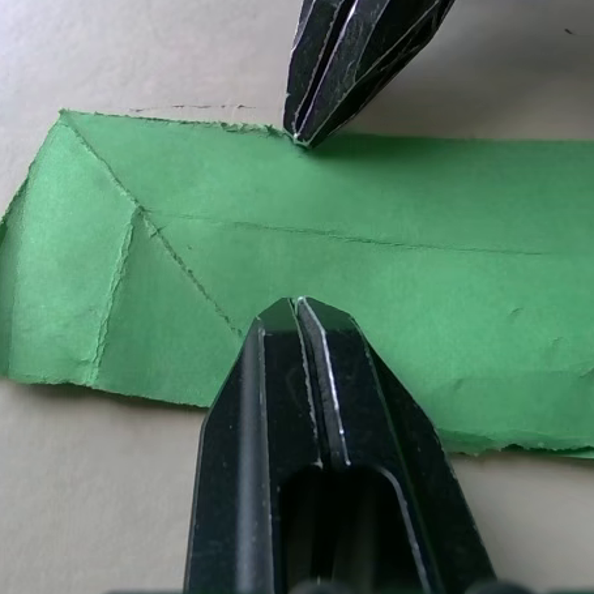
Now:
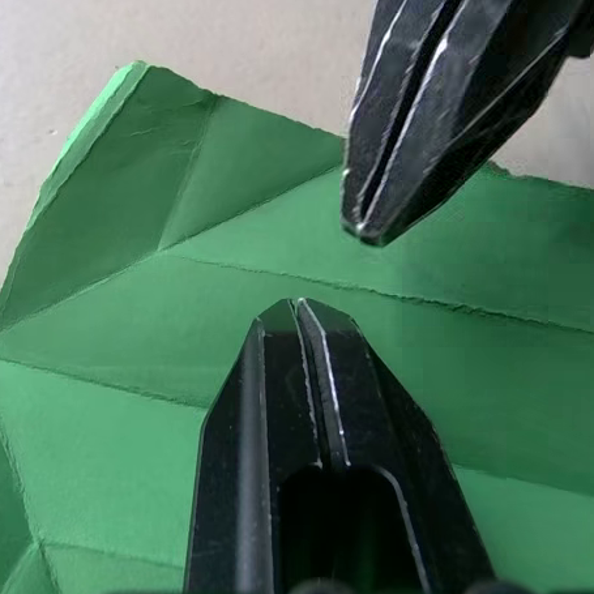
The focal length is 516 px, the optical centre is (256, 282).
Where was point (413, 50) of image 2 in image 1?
moved
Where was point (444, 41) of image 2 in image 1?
moved
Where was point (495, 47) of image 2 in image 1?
on the gripper
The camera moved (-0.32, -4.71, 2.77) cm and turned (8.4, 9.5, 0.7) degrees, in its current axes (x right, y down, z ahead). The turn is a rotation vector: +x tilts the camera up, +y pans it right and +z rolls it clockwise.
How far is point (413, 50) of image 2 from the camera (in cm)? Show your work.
Match in image 1: it moved, so can't triangulate
Estimated depth ≈ 8.2 cm
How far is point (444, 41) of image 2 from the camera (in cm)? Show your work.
Match in image 1: it moved, so can't triangulate
Estimated depth ≈ 7.9 cm
